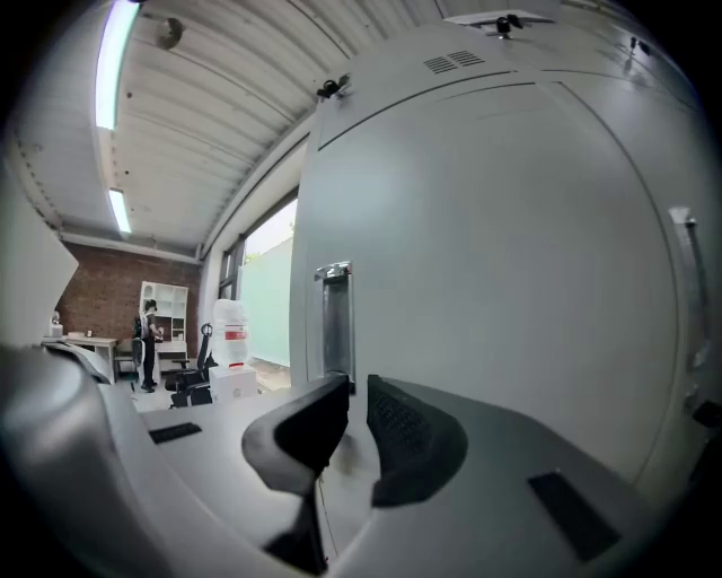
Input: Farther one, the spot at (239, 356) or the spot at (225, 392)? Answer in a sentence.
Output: In terms of distance to the camera, between the spot at (239, 356) and the spot at (225, 392) the larger belongs to the spot at (239, 356).
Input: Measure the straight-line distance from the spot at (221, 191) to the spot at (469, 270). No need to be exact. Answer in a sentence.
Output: Between the spot at (221, 191) and the spot at (469, 270), the distance is 2957 mm.
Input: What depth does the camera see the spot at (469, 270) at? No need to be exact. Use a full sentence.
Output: The distance between the camera and the spot at (469, 270) comes out to 83 mm.
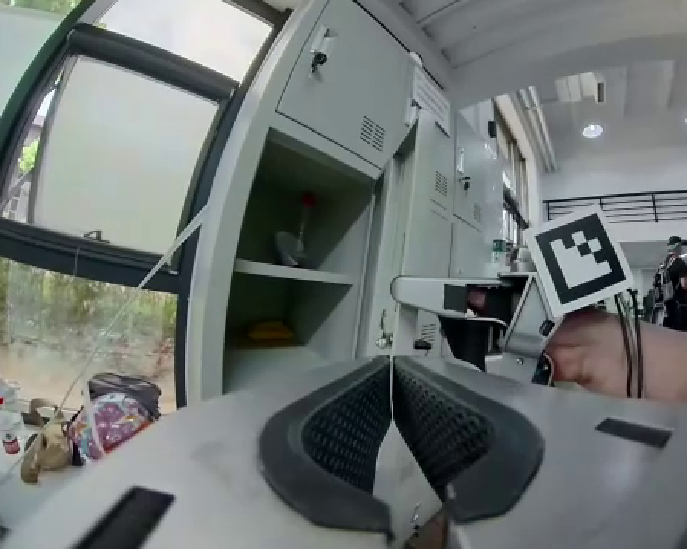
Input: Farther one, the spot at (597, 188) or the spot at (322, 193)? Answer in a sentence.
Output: In terms of distance to the camera, between the spot at (597, 188) and the spot at (322, 193) the larger belongs to the spot at (597, 188).
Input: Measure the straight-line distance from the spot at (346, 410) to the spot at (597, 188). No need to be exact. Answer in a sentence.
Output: Between the spot at (346, 410) and the spot at (597, 188), the distance is 7452 mm.
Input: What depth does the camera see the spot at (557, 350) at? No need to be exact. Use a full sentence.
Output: The distance between the camera and the spot at (557, 350) comes out to 125 mm.
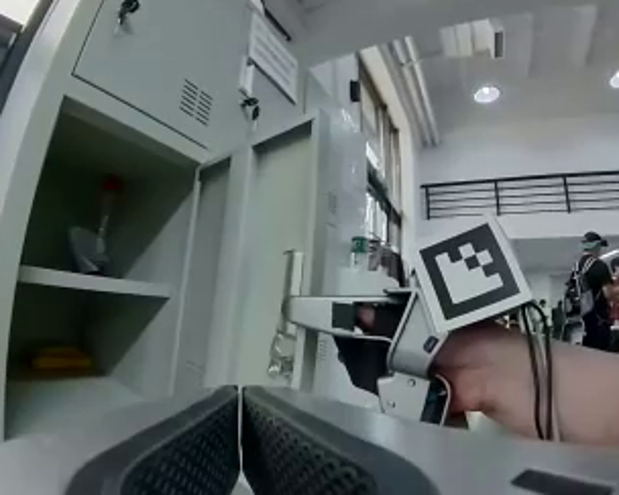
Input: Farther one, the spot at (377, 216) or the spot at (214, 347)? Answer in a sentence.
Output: In terms of distance to the camera, between the spot at (377, 216) and the spot at (214, 347) the larger belongs to the spot at (377, 216).
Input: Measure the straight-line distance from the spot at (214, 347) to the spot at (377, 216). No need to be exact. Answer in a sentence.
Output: Between the spot at (214, 347) and the spot at (377, 216), the distance is 4436 mm.
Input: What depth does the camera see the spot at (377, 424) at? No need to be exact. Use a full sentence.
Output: The distance between the camera and the spot at (377, 424) comes out to 81 mm.
